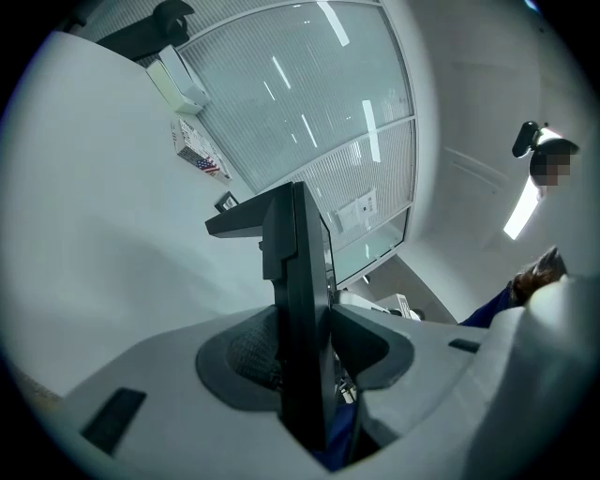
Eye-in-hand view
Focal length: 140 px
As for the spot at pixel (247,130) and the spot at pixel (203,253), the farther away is the spot at pixel (247,130).
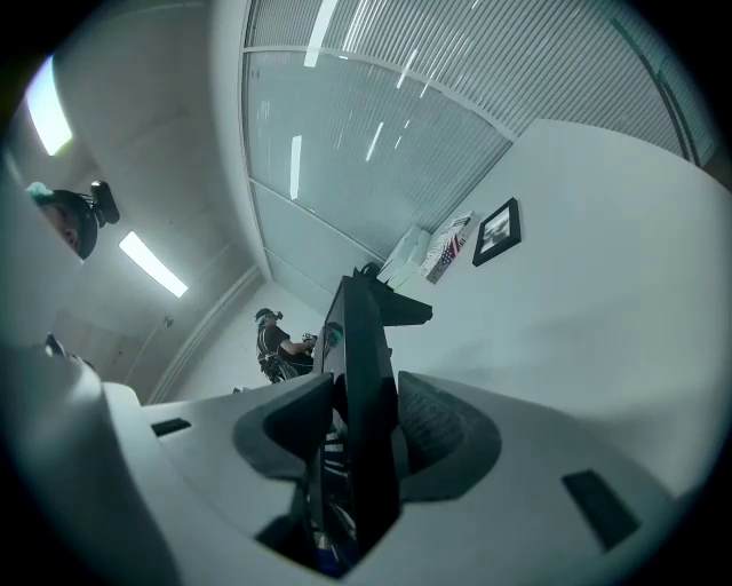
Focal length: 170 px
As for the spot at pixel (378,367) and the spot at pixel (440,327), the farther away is the spot at pixel (440,327).
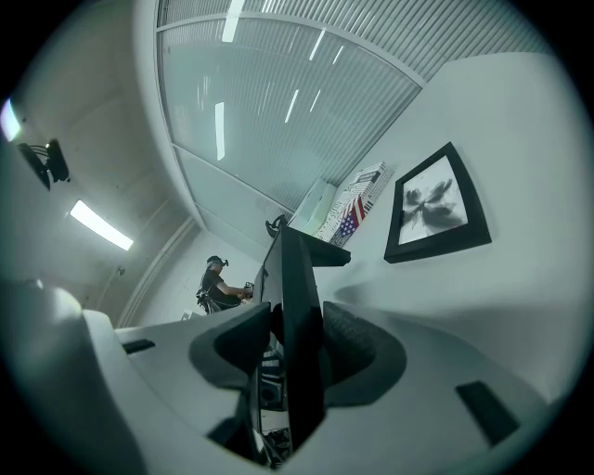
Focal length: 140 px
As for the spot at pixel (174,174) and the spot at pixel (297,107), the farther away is the spot at pixel (174,174).
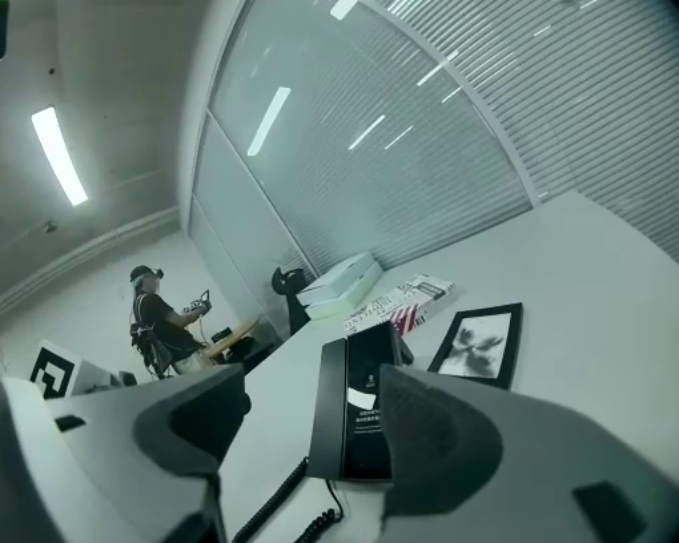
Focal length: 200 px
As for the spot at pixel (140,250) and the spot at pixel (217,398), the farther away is the spot at pixel (140,250).
